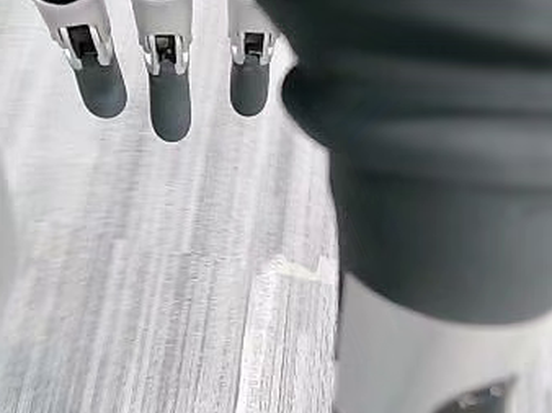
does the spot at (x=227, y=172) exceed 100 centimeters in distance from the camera No
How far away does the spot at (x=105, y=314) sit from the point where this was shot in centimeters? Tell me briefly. The spot at (x=105, y=314) sits about 54.4 centimeters away.
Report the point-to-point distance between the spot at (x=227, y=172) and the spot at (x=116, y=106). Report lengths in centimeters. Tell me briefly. roughly 48.5 centimeters
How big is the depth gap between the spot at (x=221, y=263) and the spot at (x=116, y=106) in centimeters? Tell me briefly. 45.9 centimeters.
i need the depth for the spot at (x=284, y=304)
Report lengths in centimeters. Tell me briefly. It's roughly 68.7 centimeters from the lens.
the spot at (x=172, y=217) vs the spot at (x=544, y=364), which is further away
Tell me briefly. It's the spot at (x=544, y=364).
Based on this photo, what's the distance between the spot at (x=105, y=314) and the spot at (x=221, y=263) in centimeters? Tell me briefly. 16.3 centimeters or so.
